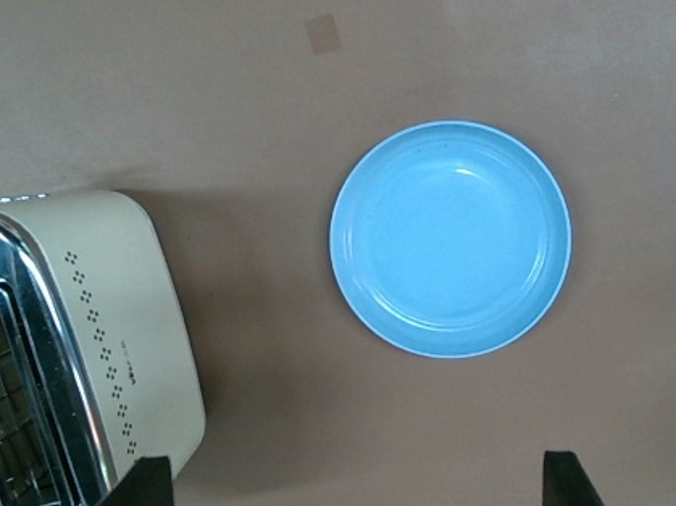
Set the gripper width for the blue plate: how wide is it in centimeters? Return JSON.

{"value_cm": 19.8}

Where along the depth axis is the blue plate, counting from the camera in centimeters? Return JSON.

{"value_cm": 53.2}

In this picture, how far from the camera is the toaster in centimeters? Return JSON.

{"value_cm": 36.6}

